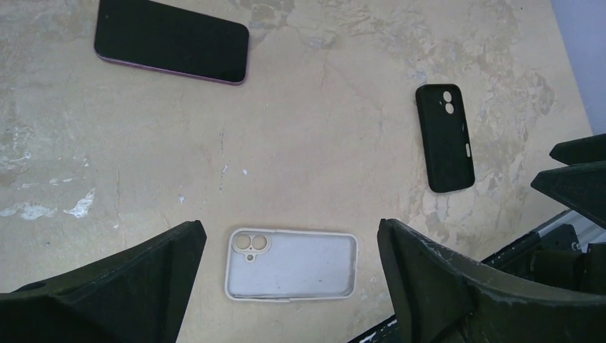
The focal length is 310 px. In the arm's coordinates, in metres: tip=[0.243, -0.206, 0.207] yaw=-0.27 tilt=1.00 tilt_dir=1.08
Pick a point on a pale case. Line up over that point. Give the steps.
Pale case: at (291, 265)
Where the gripper would land: (239, 220)
Gap right in the image ≈ 0.059 m
Gap up in the image ≈ -0.051 m
Image right, in the arm's axes = (cos(yaw), sin(yaw)) = (cos(-0.27), sin(-0.27)) = (0.964, -0.267)
Image up, in the arm's axes = (-sin(yaw), cos(yaw)) = (0.267, 0.964)
Move = gap right × image right + gap up × image up = 0.059 × (0.964, -0.267) + (-0.051) × (0.267, 0.964) = (0.043, -0.065) m
New position = tip + move = (0.243, -0.206) + (0.043, -0.065) = (0.286, -0.271) m
Distance to move = √(0.043² + (-0.065)²) = 0.078 m
Lined up before moving (within 0.02 m)? 0.078 ≥ 0.02, so no
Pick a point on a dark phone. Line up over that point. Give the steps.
Dark phone: at (171, 40)
Where the gripper would land: (239, 220)
Gap right in the image ≈ -0.079 m
Gap up in the image ≈ 0.185 m
Image right, in the arm's axes = (cos(yaw), sin(yaw)) = (cos(-0.27), sin(-0.27)) = (0.964, -0.267)
Image up, in the arm's axes = (-sin(yaw), cos(yaw)) = (0.267, 0.964)
Move = gap right × image right + gap up × image up = -0.079 × (0.964, -0.267) + 0.185 × (0.267, 0.964) = (-0.027, 0.199) m
New position = tip + move = (0.243, -0.206) + (-0.027, 0.199) = (0.216, -0.007) m
Distance to move = √((-0.027)² + 0.199²) = 0.201 m
Lined up before moving (within 0.02 m)? 0.201 ≥ 0.02, so no
